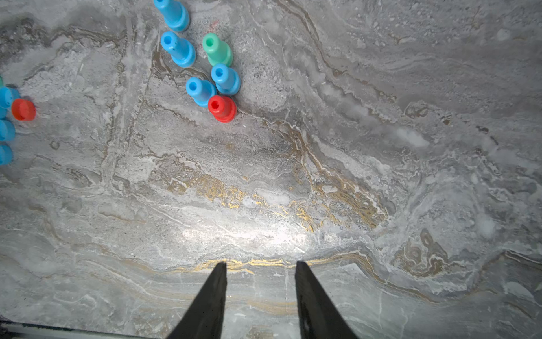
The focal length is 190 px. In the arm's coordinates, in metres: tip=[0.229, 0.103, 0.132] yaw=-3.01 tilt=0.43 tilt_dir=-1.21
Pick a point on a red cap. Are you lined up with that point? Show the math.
Red cap: at (223, 107)
Going straight down, the gripper lands at: (275, 207)
Offset right in the picture ≈ -0.050 m
Offset up in the picture ≈ 0.098 m
Picture right, in the arm's axes = (cos(yaw), sin(yaw)) = (cos(-3.01), sin(-3.01)) = (-0.991, -0.131)
Picture up, in the arm's axes = (-sin(yaw), cos(yaw)) = (0.131, -0.991)
Move = offset right × picture right + offset up × picture up = -0.050 × (-0.991, -0.131) + 0.098 × (0.131, -0.991) = (0.062, -0.091) m
Target = tip + move = (0.229, 0.103) + (0.062, -0.091) = (0.291, 0.012) m
Distance to move = √(0.062² + (-0.091)²) = 0.110 m
Lined up (within 0.02 m)? 0.110 ≥ 0.02, so no
